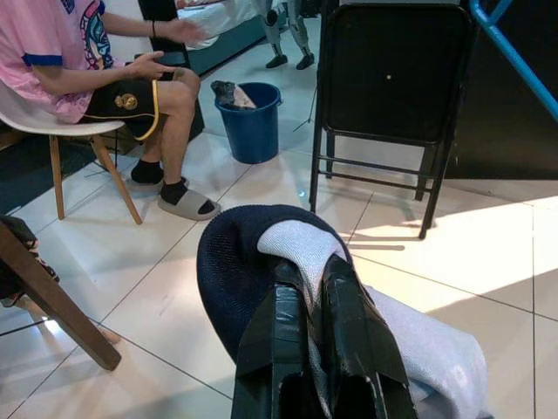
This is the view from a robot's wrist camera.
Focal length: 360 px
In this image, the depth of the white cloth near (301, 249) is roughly 3.8 in.
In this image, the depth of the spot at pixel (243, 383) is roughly 2.6 in.
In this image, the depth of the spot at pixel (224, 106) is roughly 54.0 in.
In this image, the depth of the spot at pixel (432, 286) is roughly 39.2 in.
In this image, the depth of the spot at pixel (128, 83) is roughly 41.5 in.
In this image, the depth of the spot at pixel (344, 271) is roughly 3.4 in.
